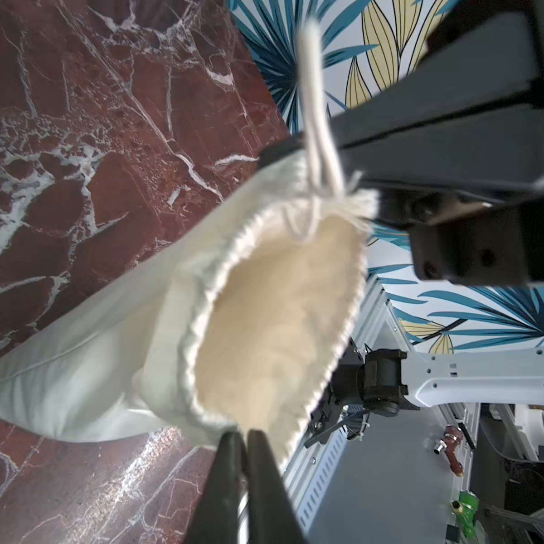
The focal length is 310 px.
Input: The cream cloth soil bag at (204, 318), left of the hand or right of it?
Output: From the hand's current position, the cream cloth soil bag is to the left.
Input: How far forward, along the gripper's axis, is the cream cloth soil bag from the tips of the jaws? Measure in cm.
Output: Only counting the approach direction, the cream cloth soil bag is forward of the fingertip plane by 1.3 cm.
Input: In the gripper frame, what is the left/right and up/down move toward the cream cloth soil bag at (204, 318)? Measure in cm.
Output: The in-plane displacement from the gripper axis to the cream cloth soil bag at (204, 318) amounts to 1.1 cm left and 3.5 cm up.
